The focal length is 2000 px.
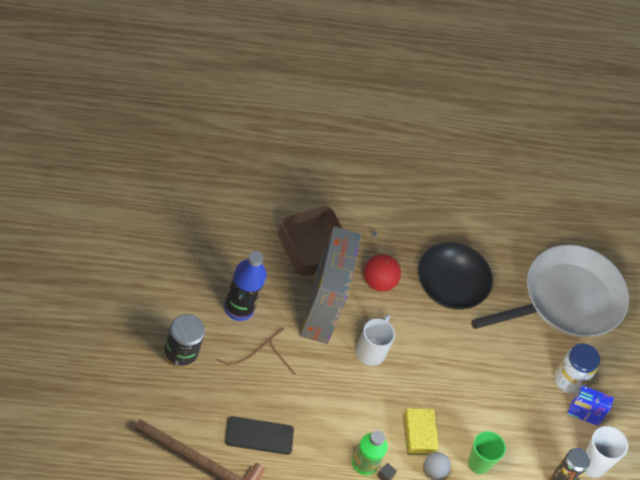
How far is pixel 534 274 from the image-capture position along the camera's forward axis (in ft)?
14.939

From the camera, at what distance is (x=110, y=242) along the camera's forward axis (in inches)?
173.11

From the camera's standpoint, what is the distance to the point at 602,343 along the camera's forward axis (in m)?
4.518

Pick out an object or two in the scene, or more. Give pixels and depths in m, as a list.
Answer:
- bowl (455, 276): 4.528 m
- box (590, 405): 4.344 m

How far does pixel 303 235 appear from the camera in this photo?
4.505 m

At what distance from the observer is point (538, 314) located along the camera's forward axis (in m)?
4.523

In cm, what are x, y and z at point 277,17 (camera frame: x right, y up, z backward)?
(-10.2, 53.6, -482.4)

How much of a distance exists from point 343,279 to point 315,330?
0.570 feet

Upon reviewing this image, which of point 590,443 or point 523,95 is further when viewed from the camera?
point 523,95

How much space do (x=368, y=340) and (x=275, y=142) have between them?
23.18 inches

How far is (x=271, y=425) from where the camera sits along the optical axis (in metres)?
4.230

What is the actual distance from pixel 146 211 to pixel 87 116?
280mm

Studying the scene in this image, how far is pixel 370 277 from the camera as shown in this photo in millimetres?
4421

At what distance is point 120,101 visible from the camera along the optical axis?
460.1 cm

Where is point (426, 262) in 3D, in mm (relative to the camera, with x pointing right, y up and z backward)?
(240, -51, -4508)

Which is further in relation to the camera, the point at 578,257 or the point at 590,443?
the point at 578,257

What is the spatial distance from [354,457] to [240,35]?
1.131 meters
